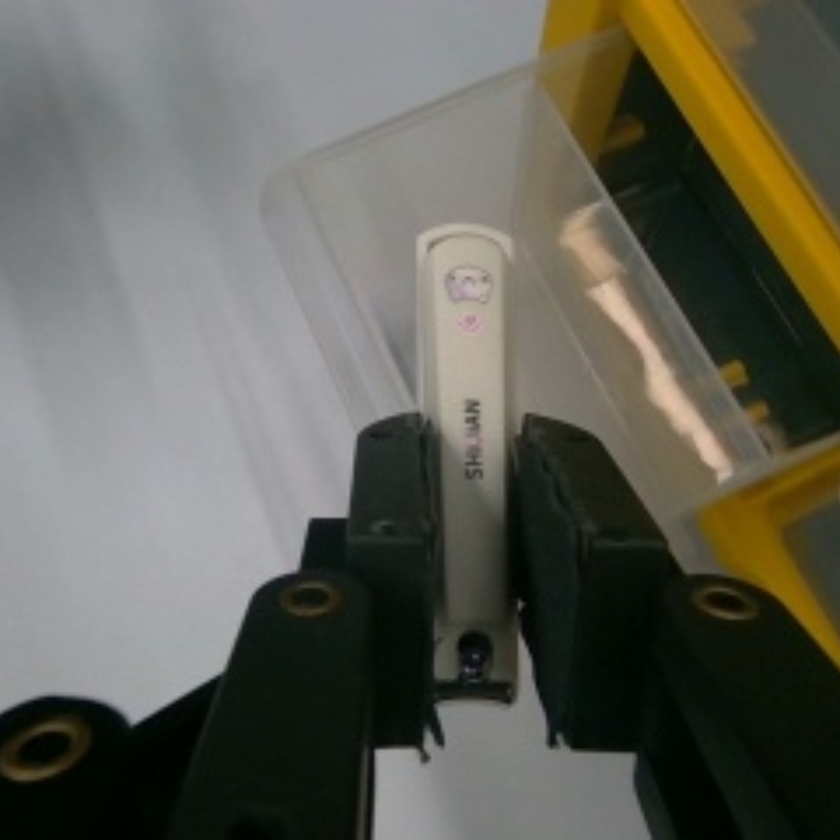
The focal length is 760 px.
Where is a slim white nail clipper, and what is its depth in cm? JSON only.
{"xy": [463, 253], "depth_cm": 9.4}
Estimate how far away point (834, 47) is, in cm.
14.7
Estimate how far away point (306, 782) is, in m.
0.05
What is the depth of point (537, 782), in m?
0.24
